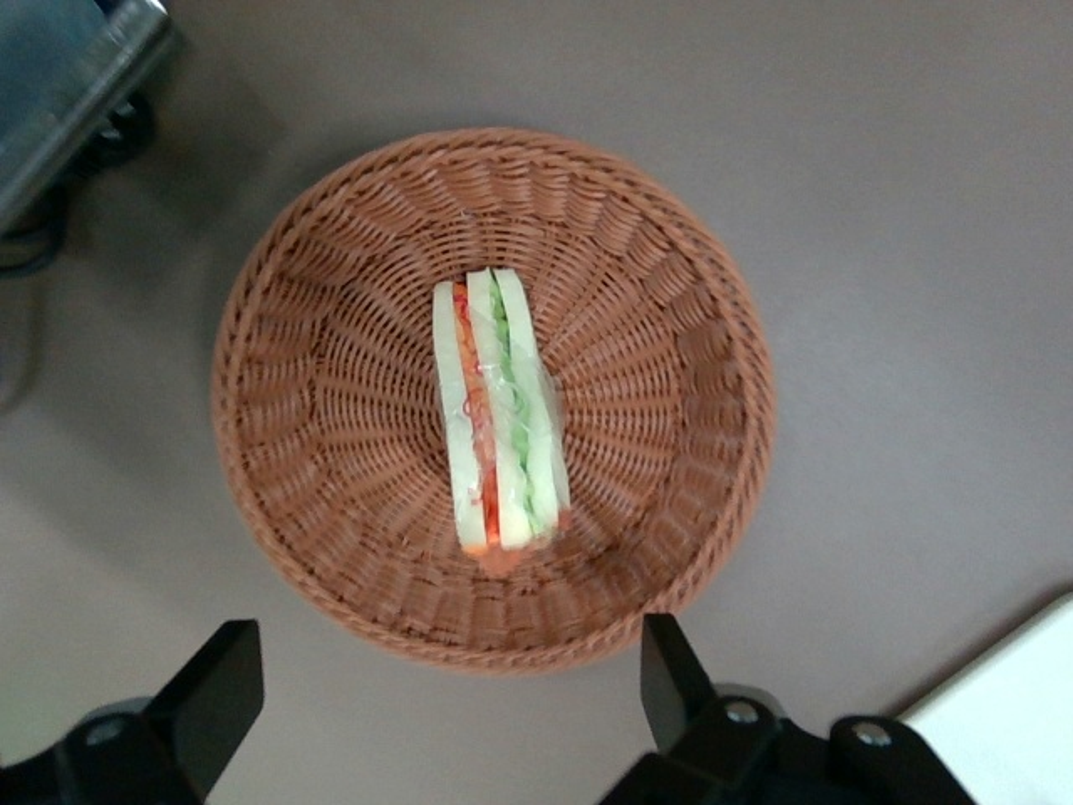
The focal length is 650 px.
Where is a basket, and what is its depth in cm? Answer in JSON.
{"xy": [334, 554], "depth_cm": 38.1}
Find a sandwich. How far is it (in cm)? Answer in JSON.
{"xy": [498, 415], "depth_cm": 30.9}
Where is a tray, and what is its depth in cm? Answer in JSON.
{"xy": [1015, 706], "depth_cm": 43.2}
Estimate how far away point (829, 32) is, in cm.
34.2
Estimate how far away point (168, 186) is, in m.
0.371
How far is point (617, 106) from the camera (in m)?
0.353
